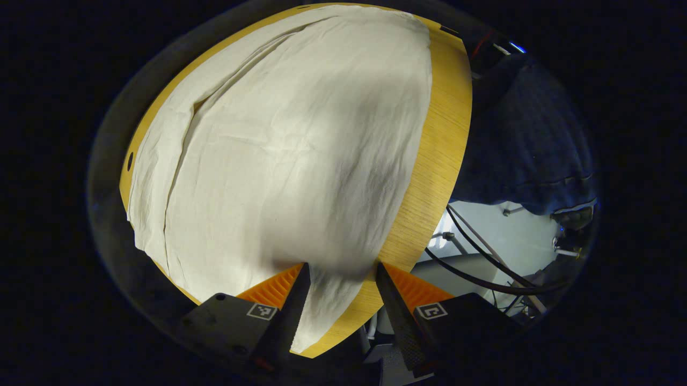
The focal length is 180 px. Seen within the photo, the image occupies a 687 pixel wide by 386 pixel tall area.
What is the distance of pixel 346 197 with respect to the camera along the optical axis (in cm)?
12.5

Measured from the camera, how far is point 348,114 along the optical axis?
0.411 ft

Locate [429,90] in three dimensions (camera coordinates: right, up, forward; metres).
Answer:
(0.085, 0.117, 0.122)

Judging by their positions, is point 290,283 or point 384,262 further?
point 384,262

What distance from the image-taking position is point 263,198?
129mm

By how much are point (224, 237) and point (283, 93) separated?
0.16 metres

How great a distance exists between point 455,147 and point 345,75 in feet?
0.42

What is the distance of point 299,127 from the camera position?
0.13m

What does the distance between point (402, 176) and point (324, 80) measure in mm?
124

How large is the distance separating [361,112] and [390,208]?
0.09 metres

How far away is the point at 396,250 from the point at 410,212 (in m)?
0.04

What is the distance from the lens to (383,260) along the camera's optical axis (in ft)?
0.41

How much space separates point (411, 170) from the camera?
12.3cm

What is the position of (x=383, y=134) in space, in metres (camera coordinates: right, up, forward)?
(0.032, 0.055, 0.124)

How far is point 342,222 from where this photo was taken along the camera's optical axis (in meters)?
0.13

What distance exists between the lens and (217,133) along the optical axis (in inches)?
5.08

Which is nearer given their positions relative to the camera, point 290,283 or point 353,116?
point 290,283

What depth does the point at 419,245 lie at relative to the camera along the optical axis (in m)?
0.12

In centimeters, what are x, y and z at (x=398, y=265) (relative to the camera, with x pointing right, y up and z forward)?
(4.6, -6.5, 12.5)
